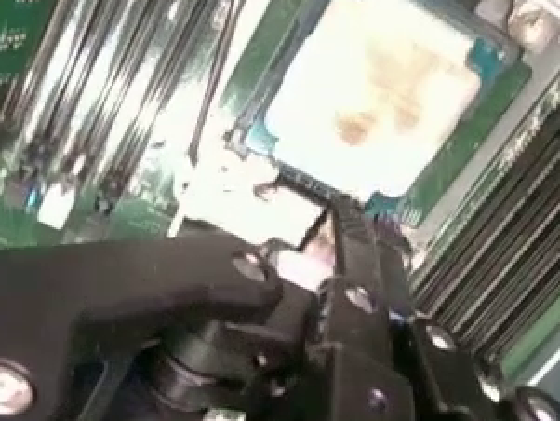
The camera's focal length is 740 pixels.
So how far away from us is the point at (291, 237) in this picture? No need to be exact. Close to 208 millimetres.
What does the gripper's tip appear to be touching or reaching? Its tip is at the lower edge of the square chip's frame on the circuit board.
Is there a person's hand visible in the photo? No, there isn't.
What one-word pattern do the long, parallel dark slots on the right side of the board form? Stripes
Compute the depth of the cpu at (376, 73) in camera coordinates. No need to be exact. 182 millimetres.
